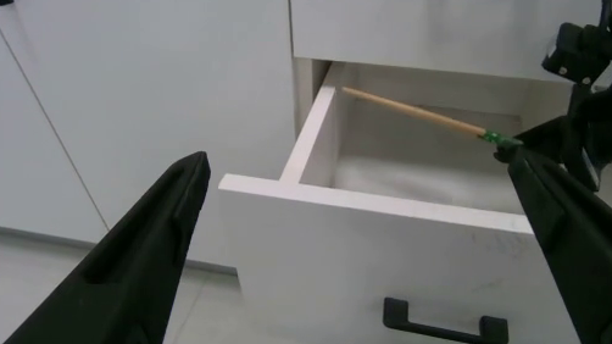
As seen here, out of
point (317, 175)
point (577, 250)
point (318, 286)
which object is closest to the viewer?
point (577, 250)

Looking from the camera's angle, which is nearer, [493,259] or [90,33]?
[493,259]

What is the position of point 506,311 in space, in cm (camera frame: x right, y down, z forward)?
(17.0, 11.8, 31.8)

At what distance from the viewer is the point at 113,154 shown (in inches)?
24.71

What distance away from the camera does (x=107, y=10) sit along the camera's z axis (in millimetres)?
485

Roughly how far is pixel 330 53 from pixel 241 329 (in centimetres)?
55.8

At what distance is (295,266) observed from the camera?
1.129ft

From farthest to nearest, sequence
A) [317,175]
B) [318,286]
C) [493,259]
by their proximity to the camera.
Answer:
[317,175] > [318,286] > [493,259]

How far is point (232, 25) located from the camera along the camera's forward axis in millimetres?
458

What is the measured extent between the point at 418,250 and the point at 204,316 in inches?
23.77

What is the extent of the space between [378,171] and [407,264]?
0.893ft

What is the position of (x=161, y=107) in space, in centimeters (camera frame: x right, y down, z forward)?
(-19.3, -8.5, 55.2)

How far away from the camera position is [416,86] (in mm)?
685

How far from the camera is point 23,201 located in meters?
0.765

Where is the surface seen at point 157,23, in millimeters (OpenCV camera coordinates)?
(-171, -171, 479)

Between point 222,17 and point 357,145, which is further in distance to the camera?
point 357,145

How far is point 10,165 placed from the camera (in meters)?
0.706

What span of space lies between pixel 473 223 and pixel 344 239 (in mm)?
97

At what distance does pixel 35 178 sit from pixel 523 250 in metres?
0.762

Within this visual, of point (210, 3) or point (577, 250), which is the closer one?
point (577, 250)

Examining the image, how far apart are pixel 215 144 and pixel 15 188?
43.7cm

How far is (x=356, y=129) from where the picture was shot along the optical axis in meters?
0.639

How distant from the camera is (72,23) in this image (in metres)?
0.509
